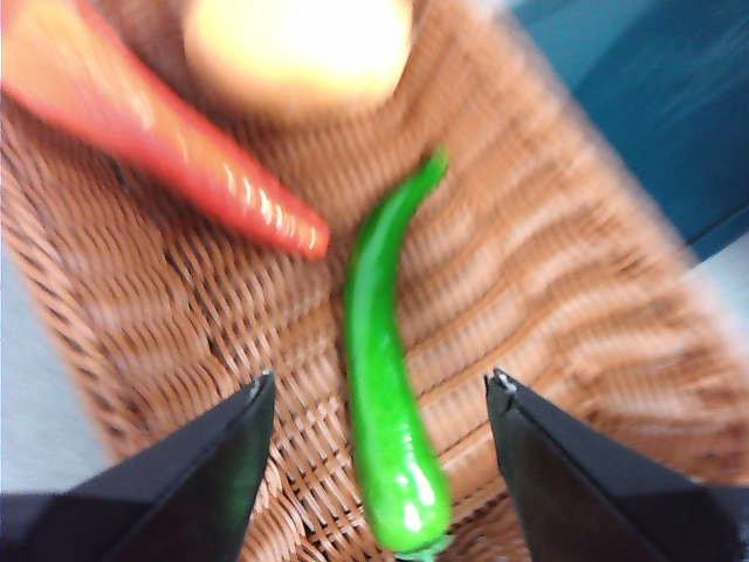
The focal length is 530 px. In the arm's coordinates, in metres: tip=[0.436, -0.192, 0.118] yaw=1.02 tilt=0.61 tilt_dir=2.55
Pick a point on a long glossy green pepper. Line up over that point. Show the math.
Long glossy green pepper: pixel (386, 388)
Where the gripper would land: (380, 398)
Error right in the picture ≈ 0.002 m
Error up in the picture ≈ 0.004 m
Picture right, in the arm's axes = (cos(yaw), sin(yaw)) = (cos(1.02), sin(1.02)) = (0.523, 0.852)
Picture up, in the arm's axes = (-sin(yaw), cos(yaw)) = (-0.852, 0.523)
Move = error right × picture right + error up × picture up = 0.002 × (0.523, 0.852) + 0.004 × (-0.852, 0.523) = (-0.002, 0.004) m
Goal = tip + move = (0.436, -0.192) + (-0.002, 0.004) = (0.434, -0.188) m
Distance to move = √((-0.002)² + 0.004²) = 0.004 m
Lined up already (within 0.02 m)? 0.004 < 0.02, so yes
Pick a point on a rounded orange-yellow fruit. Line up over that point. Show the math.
Rounded orange-yellow fruit: pixel (299, 48)
Where the gripper would land: (380, 398)
Error right in the picture ≈ -0.031 m
Error up in the picture ≈ 0.130 m
Picture right, in the arm's axes = (cos(yaw), sin(yaw)) = (cos(1.02), sin(1.02)) = (0.523, 0.852)
Picture up, in the arm's axes = (-sin(yaw), cos(yaw)) = (-0.852, 0.523)
Move = error right × picture right + error up × picture up = -0.031 × (0.523, 0.852) + 0.130 × (-0.852, 0.523) = (-0.127, 0.042) m
Goal = tip + move = (0.436, -0.192) + (-0.127, 0.042) = (0.309, -0.150) m
Distance to move = √((-0.127)² + 0.042²) = 0.134 m
Lined up already (within 0.02 m)? 0.134 ≥ 0.02, so no
